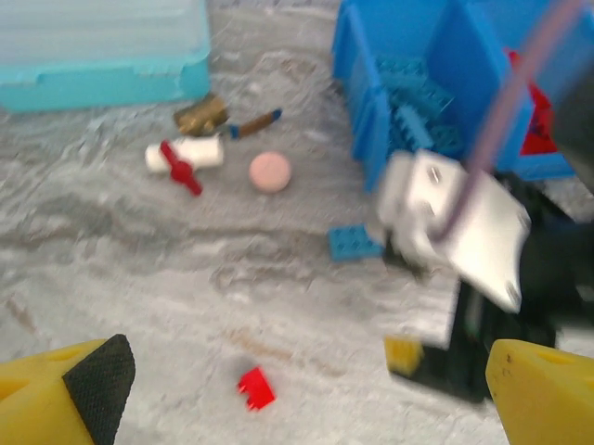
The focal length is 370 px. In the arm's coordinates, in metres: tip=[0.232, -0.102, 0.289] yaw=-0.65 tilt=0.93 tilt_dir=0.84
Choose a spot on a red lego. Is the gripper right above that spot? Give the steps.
Red lego: pixel (254, 385)
Spot straight below the gripper: (278, 396)
Offset right in the image ≈ -0.021 m
Offset up in the image ≈ 0.008 m
Image right, in the arm's axes = (cos(yaw), sin(yaw)) = (cos(-0.65), sin(-0.65)) = (0.796, -0.605)
Image up, in the arm's axes = (-sin(yaw), cos(yaw)) = (0.605, 0.796)
Move = offset right × image right + offset up × image up = -0.021 × (0.796, -0.605) + 0.008 × (0.605, 0.796) = (-0.012, 0.019) m
Target = tip + move = (0.232, -0.102) + (-0.012, 0.019) = (0.220, -0.083) m
Distance to move = √((-0.012)² + 0.019²) = 0.022 m
Lined up (within 0.02 m)? 0.022 ≥ 0.02, so no
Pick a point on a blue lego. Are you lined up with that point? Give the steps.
Blue lego: pixel (349, 241)
Spot straight below the gripper: (278, 396)
Offset right in the image ≈ 0.071 m
Offset up in the image ≈ 0.149 m
Image right, in the arm's axes = (cos(yaw), sin(yaw)) = (cos(-0.65), sin(-0.65)) = (0.796, -0.605)
Image up, in the arm's axes = (-sin(yaw), cos(yaw)) = (0.605, 0.796)
Move = offset right × image right + offset up × image up = 0.071 × (0.796, -0.605) + 0.149 × (0.605, 0.796) = (0.147, 0.076) m
Target = tip + move = (0.232, -0.102) + (0.147, 0.076) = (0.379, -0.026) m
Distance to move = √(0.147² + 0.076²) = 0.165 m
Lined up (within 0.02 m)? 0.165 ≥ 0.02, so no
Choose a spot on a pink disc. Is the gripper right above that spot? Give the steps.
Pink disc: pixel (269, 167)
Spot straight below the gripper: (278, 396)
Offset right in the image ≈ -0.018 m
Offset up in the image ≈ 0.238 m
Image right, in the arm's axes = (cos(yaw), sin(yaw)) = (cos(-0.65), sin(-0.65)) = (0.796, -0.605)
Image up, in the arm's axes = (-sin(yaw), cos(yaw)) = (0.605, 0.796)
Move = offset right × image right + offset up × image up = -0.018 × (0.796, -0.605) + 0.238 × (0.605, 0.796) = (0.130, 0.200) m
Target = tip + move = (0.232, -0.102) + (0.130, 0.200) = (0.362, 0.098) m
Distance to move = √(0.130² + 0.200²) = 0.239 m
Lined up (within 0.02 m)? 0.239 ≥ 0.02, so no
